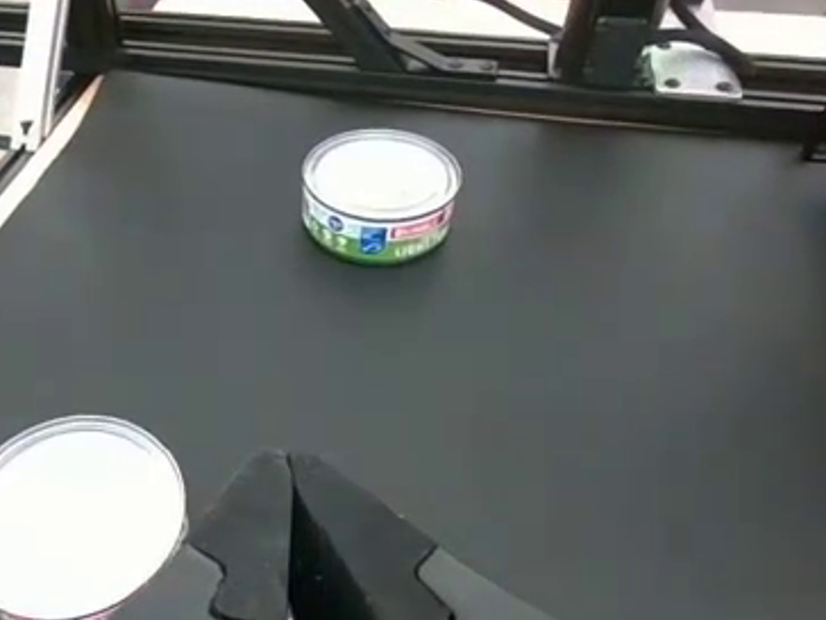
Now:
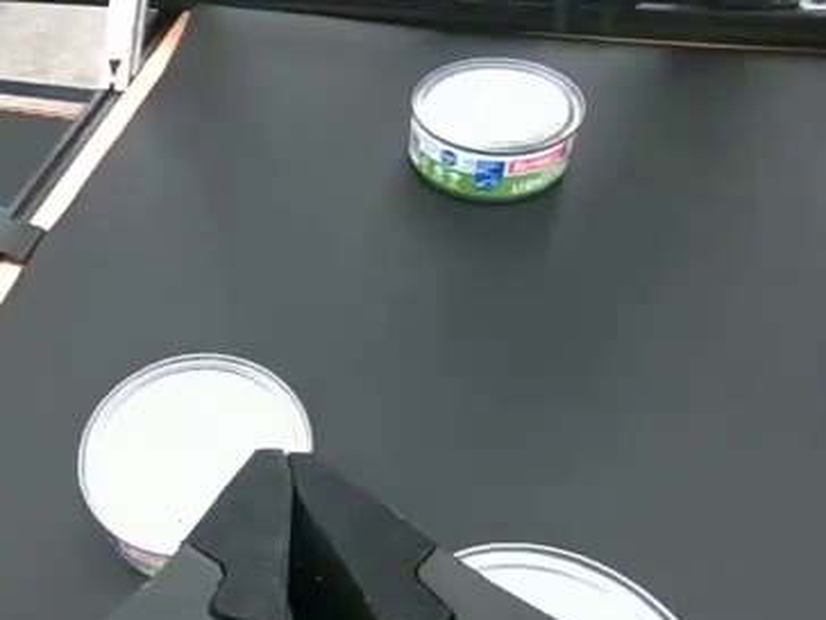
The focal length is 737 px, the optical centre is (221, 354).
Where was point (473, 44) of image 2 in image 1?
[366, 113]
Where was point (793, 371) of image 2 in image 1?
[644, 427]
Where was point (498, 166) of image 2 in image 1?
[380, 232]
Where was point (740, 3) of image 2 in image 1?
[604, 84]
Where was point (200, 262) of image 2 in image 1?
[97, 322]
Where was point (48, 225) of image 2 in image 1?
out of view
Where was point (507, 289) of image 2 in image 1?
[388, 349]
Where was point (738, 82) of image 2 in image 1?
[606, 155]
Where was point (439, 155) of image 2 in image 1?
[327, 220]
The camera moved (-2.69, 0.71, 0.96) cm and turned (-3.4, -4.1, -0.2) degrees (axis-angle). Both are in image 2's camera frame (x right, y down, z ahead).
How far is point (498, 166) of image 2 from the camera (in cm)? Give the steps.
Match in image 1: (380, 232)
Lens distortion: small
With the camera's turn undone = (380, 232) rotated by (3.4, 4.1, 0.2) degrees = (439, 185)
Disparity in x = 439 - 498 = -59 px
Pixels from centre = 439 - 221 = 218 px
Depth = (focal length * move right - pixels from centre * move ahead) / disparity = (737 * (-2.69) - 218 * 0.96) / (-59) = (-1982.53 - 209.28) / (-59) = -2191.81 / (-59) = 37.1 cm
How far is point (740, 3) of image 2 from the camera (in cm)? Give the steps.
Match in image 1: (604, 84)
Lens distortion: too large to triangulate
Estimated depth ~ 43.4 cm
